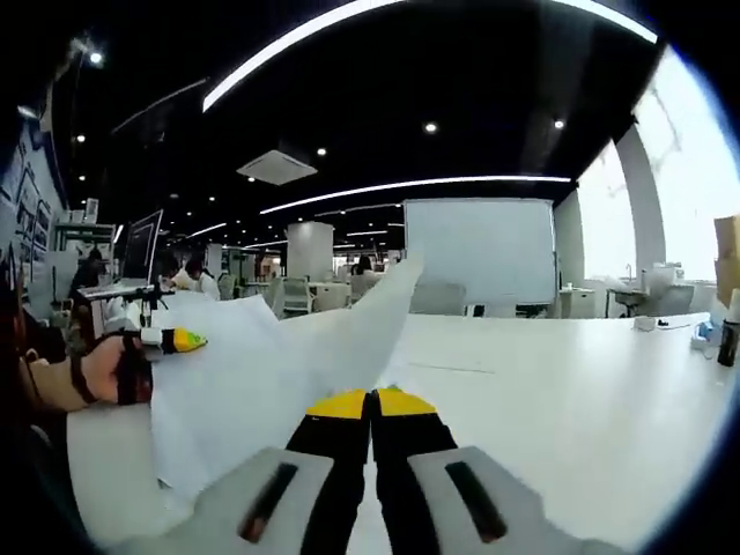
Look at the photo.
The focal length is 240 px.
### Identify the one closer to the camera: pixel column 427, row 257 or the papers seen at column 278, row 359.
papers seen at column 278, row 359

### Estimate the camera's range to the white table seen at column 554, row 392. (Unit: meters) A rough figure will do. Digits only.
0.3

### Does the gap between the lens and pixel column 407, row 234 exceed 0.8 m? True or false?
True.

